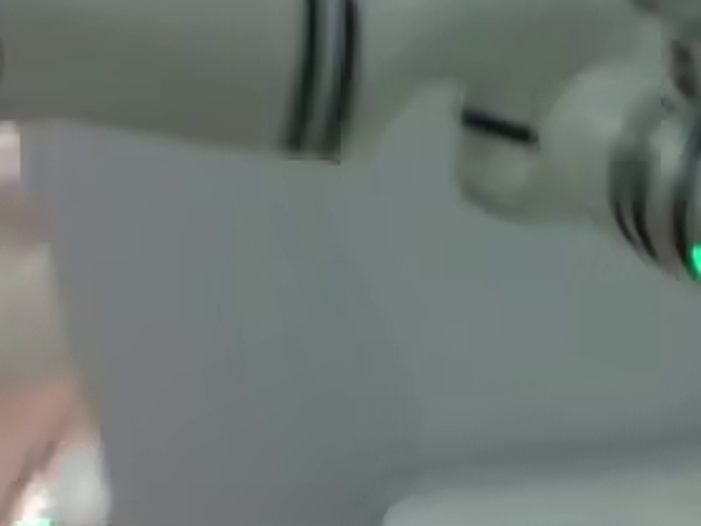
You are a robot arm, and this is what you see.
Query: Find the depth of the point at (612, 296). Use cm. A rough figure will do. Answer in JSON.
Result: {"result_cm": 79}
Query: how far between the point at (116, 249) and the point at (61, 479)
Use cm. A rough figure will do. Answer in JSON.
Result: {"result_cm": 131}
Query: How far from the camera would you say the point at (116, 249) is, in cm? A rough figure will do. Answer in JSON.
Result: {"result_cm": 81}
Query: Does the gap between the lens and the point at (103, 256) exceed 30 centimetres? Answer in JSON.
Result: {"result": true}
